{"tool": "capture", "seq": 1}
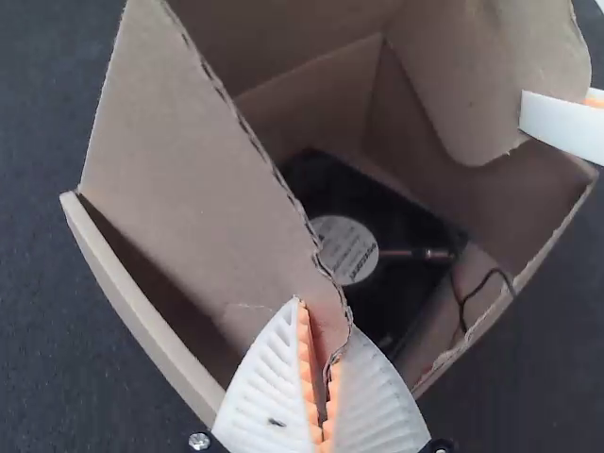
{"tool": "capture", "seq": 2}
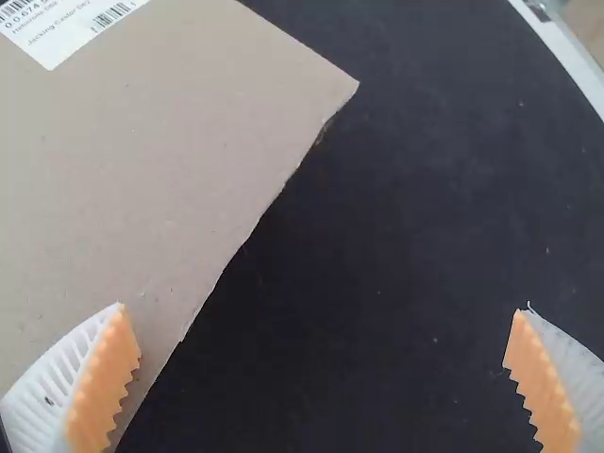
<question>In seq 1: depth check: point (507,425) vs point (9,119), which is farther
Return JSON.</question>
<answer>{"estimate": "point (507,425)"}</answer>
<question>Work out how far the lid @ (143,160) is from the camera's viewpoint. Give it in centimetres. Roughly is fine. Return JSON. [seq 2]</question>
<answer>{"estimate_cm": 15}</answer>
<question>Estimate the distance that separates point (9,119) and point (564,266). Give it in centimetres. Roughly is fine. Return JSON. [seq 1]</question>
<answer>{"estimate_cm": 38}</answer>
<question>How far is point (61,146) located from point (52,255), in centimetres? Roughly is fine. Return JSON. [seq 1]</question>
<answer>{"estimate_cm": 6}</answer>
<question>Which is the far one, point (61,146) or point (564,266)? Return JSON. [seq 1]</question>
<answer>{"estimate": "point (564,266)"}</answer>
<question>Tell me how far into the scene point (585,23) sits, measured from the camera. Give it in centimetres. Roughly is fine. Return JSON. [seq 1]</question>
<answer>{"estimate_cm": 48}</answer>
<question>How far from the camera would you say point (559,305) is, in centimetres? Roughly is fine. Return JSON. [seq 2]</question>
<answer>{"estimate_cm": 32}</answer>
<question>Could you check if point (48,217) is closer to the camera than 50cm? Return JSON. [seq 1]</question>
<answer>{"estimate": true}</answer>
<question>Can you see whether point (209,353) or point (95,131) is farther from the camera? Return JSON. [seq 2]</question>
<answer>{"estimate": "point (209,353)"}</answer>
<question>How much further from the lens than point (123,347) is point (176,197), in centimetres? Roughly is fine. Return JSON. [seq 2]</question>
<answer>{"estimate_cm": 4}</answer>
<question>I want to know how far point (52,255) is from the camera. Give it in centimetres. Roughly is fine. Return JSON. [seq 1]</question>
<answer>{"estimate_cm": 22}</answer>
